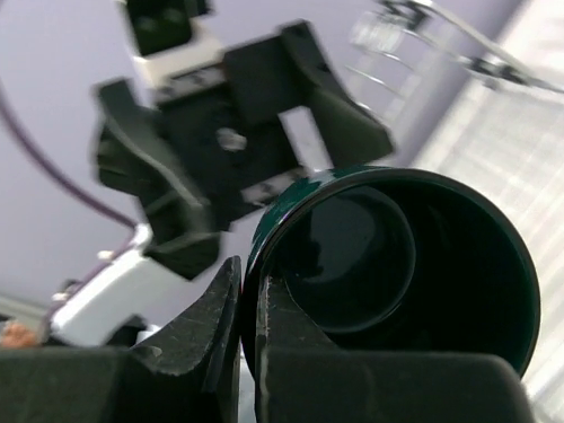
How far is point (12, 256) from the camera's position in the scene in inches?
28.86

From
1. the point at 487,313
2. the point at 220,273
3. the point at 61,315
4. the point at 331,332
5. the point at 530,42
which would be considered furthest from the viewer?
the point at 530,42

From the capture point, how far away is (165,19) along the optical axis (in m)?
0.269

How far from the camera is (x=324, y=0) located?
0.683 m

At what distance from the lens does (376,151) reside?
0.219 meters

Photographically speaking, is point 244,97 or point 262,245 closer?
point 262,245

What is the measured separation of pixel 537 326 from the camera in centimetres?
13.2

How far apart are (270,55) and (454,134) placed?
51.9 cm

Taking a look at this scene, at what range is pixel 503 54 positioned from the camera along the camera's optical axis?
47.7cm

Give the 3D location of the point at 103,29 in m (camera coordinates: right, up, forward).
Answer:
(-0.258, 0.262, 0.628)

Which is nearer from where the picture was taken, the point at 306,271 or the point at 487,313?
the point at 487,313

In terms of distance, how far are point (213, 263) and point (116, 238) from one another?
0.426 meters

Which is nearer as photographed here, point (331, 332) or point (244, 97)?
point (331, 332)

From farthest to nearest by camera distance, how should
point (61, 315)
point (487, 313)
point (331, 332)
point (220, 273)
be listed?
point (61, 315)
point (331, 332)
point (487, 313)
point (220, 273)

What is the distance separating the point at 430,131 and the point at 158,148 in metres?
0.631

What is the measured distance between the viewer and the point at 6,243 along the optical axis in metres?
0.722

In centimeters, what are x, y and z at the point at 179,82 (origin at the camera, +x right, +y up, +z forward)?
(-6.4, 8.0, 27.4)

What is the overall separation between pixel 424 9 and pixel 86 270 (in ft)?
2.155

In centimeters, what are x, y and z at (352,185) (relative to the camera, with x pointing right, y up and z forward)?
(2.0, 0.7, 12.5)

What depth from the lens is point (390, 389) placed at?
0.032 m

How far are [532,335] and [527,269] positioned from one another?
2.0 centimetres

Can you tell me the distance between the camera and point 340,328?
0.178m

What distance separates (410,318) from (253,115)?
0.158 metres
